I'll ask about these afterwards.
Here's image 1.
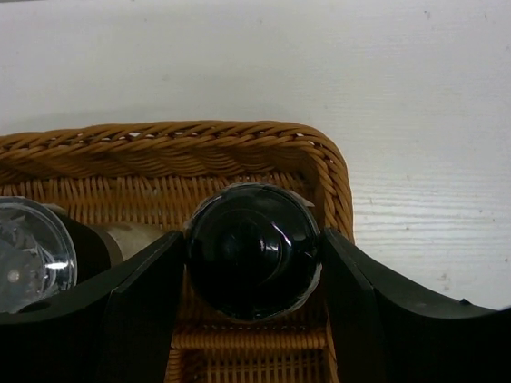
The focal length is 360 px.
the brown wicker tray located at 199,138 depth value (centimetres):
22
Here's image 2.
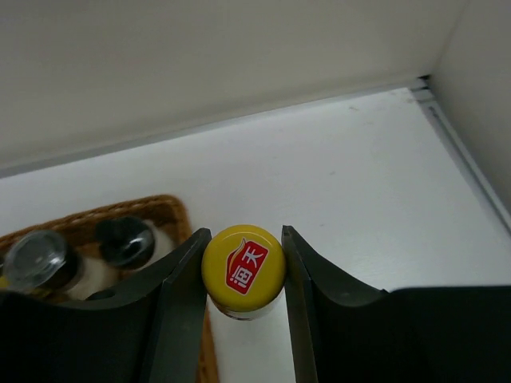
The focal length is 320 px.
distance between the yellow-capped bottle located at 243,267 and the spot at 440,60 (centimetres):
60
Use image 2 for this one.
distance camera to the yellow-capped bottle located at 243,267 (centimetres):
11
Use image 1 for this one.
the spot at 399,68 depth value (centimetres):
28
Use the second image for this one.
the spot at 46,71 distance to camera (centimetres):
42
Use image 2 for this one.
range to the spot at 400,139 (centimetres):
51
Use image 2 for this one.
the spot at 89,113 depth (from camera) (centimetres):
50
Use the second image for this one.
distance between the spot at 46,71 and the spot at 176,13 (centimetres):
20
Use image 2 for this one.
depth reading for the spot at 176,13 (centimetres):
39
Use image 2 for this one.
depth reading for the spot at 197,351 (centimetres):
11
